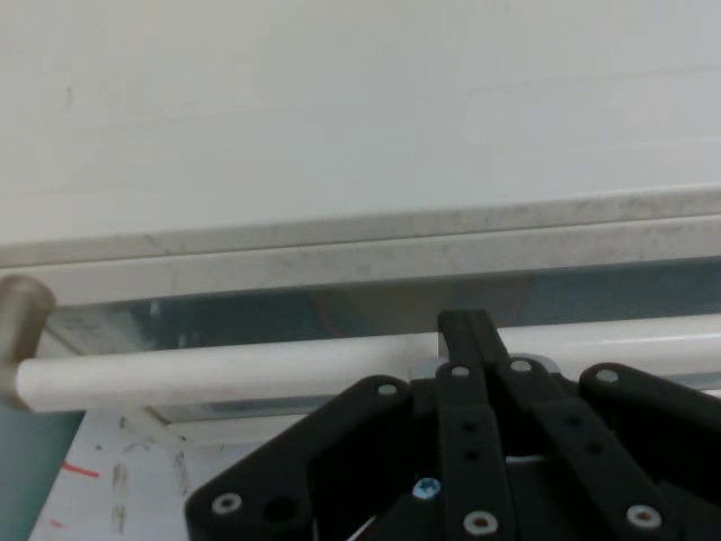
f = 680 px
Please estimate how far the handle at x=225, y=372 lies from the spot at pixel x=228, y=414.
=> 22.8 cm.
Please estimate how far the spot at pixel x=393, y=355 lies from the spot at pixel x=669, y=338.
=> 9.4 cm.
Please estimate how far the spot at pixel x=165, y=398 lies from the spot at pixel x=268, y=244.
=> 6.8 cm.
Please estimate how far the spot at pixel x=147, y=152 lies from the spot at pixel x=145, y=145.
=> 0.4 cm.
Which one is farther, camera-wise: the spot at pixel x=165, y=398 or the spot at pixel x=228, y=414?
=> The spot at pixel x=228, y=414.
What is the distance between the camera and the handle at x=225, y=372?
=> 24.2 cm.
